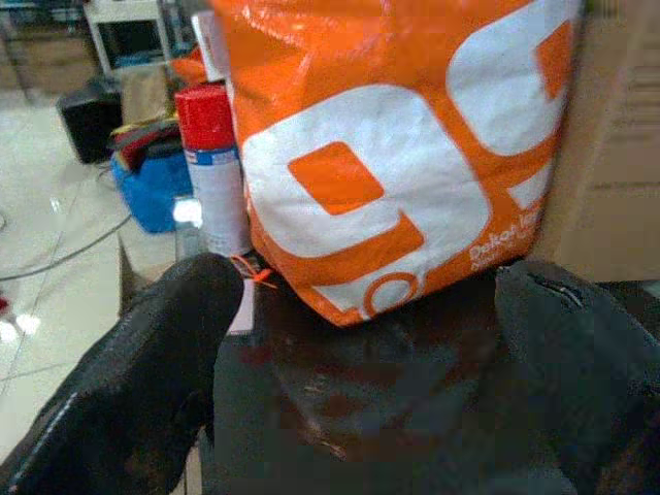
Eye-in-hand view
Which one's further back, point (359,129) or the red-capped spray can seen at (211,164)?
the red-capped spray can seen at (211,164)
Please compute the straight-line distance between point (114,357) and the red-capped spray can seen at (211,164). I need it in mm. A rough figure will do.
around 379 millimetres
what depth is point (327,370) at
I need it in mm. A rough figure will do.
around 363 millimetres
How far does the camera sit from point (563,301), in mm? A rough figure will do.
around 76 millimetres
How far from the camera would you say point (588,14) is, in mm? A rough figure will do.
around 346 millimetres
Between point (114,357) and point (392,199), which is at greater depth?
point (392,199)
